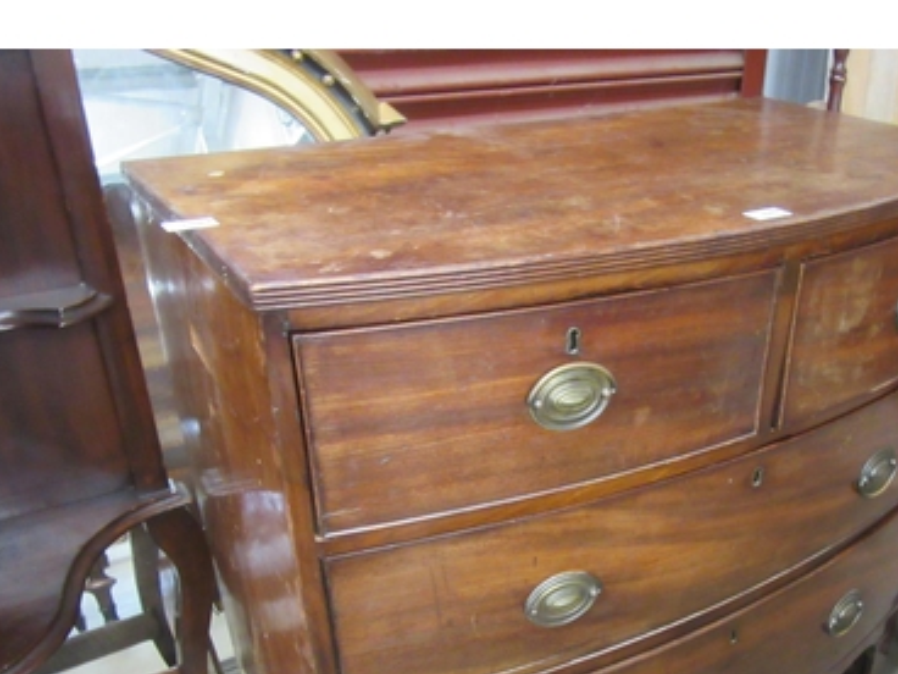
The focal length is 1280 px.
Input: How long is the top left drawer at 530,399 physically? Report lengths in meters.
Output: 0.48
